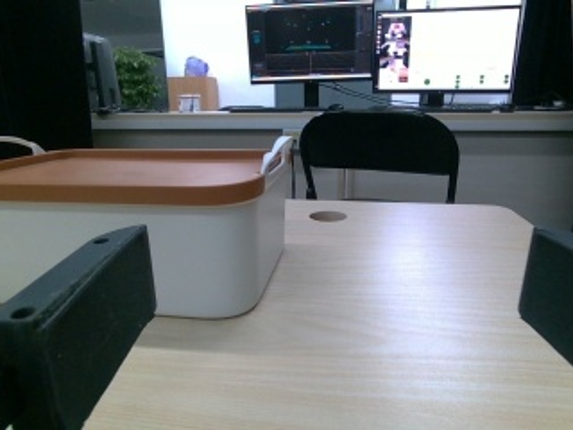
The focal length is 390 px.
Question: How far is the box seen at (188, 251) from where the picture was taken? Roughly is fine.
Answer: 26 centimetres

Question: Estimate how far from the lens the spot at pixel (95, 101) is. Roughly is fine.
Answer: 197 centimetres

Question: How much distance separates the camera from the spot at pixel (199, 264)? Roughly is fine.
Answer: 26 centimetres

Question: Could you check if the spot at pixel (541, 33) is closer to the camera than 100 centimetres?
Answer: No

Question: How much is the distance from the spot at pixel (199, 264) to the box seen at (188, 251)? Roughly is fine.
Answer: 1 centimetre

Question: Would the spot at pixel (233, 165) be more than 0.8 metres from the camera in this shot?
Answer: No

